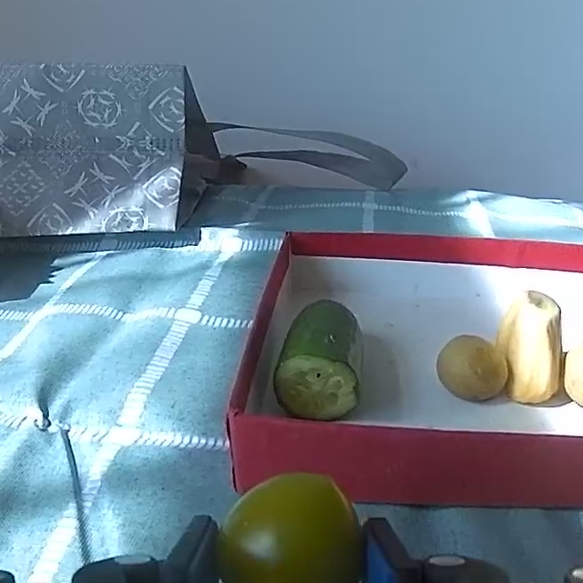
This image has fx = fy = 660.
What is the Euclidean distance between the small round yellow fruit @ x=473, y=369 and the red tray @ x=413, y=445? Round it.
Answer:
approximately 0.07 m
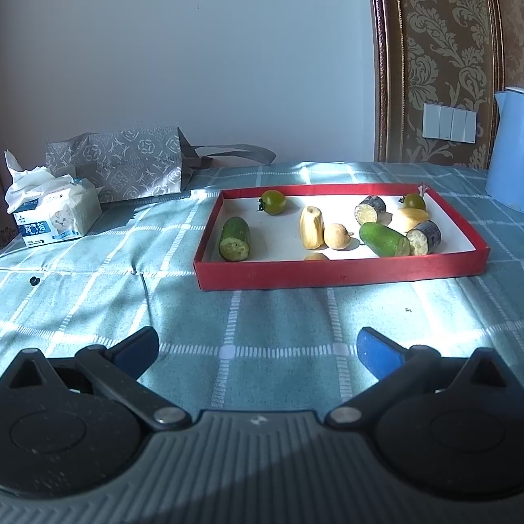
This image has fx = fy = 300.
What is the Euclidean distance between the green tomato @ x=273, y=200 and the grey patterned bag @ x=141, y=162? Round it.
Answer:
approximately 0.26 m
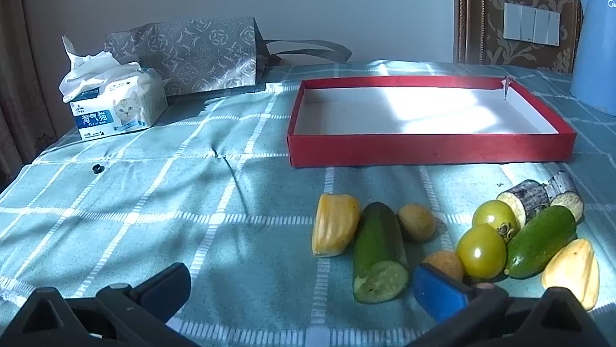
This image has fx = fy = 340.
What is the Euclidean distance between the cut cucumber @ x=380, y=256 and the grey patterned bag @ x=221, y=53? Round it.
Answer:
approximately 0.47 m
